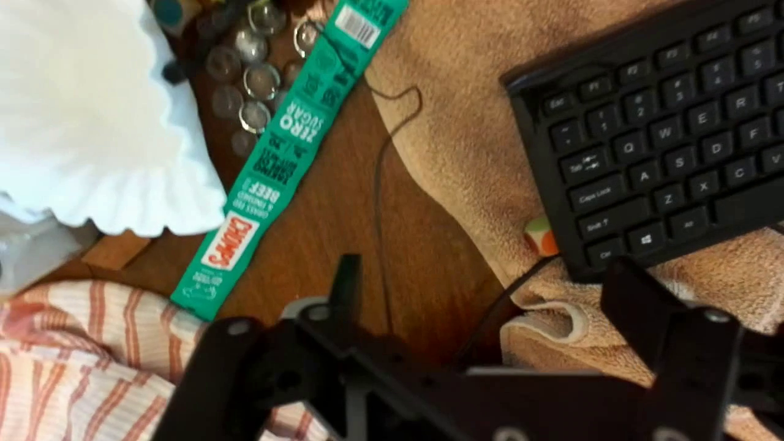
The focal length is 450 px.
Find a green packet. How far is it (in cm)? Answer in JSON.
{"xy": [363, 20], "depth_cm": 23.3}
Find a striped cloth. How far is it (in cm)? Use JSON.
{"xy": [99, 340], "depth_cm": 33.3}
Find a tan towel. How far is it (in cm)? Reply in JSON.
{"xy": [458, 41], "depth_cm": 24.7}
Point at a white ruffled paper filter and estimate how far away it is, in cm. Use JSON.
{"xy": [105, 160], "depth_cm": 26.6}
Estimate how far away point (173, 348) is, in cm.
34.2
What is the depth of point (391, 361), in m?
0.090
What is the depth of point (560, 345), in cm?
28.5
